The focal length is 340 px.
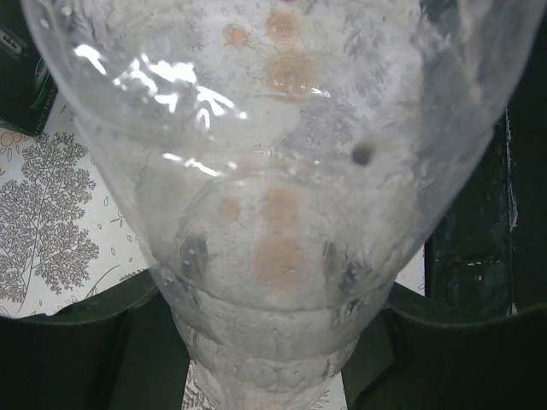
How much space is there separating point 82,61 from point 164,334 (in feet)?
0.796

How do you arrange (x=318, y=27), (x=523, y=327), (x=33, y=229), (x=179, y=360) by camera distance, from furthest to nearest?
(x=318, y=27) > (x=33, y=229) > (x=179, y=360) > (x=523, y=327)

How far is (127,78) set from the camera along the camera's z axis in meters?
0.257

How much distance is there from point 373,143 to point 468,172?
83 mm

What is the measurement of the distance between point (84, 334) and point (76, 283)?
0.223 m

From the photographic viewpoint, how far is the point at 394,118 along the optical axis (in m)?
0.271

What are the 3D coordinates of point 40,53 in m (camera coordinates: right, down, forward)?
(-0.157, -0.108, 0.230)

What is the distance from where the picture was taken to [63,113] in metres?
0.256

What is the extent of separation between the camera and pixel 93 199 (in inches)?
9.96

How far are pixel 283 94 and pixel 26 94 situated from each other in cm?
18.5

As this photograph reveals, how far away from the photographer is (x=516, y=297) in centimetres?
26.2

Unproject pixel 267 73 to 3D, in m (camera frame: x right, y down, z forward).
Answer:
(0.001, -0.110, 0.271)

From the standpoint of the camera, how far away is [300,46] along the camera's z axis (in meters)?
0.276

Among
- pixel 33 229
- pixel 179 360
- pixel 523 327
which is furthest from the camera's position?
pixel 33 229

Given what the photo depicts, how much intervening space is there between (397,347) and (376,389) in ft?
0.068

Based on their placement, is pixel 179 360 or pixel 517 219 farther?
pixel 517 219

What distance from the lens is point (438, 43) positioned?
282 mm

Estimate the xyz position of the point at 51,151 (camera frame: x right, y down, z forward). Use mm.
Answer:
(-165, -43, 254)

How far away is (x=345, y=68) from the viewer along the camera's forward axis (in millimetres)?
277

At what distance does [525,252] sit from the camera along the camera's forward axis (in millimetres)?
264

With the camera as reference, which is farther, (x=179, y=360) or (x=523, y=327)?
(x=179, y=360)

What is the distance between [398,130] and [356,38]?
0.281 feet
